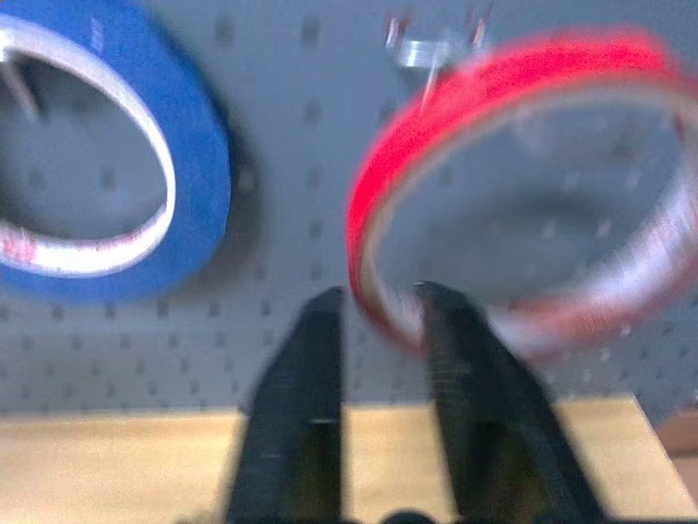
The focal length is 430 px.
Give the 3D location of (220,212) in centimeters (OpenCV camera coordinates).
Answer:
(-4.4, -1.7, 15.4)

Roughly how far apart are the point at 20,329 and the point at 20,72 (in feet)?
0.444

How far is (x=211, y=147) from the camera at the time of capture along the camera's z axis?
13.8 centimetres

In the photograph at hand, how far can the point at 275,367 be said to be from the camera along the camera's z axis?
0.242ft

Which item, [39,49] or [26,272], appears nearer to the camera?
[39,49]

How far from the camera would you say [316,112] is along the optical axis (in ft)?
0.467

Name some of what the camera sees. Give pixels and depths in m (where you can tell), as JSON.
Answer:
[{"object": "red tape", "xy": [513, 197], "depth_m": 0.165}, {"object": "blue roll", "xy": [165, 218]}]

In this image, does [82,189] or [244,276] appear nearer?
[82,189]

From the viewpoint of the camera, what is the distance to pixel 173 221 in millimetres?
154

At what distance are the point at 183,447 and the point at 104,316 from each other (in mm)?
99

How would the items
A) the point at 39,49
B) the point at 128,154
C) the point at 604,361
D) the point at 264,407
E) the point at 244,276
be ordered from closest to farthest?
the point at 264,407 < the point at 39,49 < the point at 128,154 < the point at 244,276 < the point at 604,361

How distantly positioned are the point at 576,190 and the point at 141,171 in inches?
6.37

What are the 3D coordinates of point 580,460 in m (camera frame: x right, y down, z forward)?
(0.034, 0.029, 0.062)

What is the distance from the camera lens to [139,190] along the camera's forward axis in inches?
6.08

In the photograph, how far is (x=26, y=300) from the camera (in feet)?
0.613

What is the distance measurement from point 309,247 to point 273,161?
43 millimetres

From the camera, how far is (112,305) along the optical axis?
19.3 cm

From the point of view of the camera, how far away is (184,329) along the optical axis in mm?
213
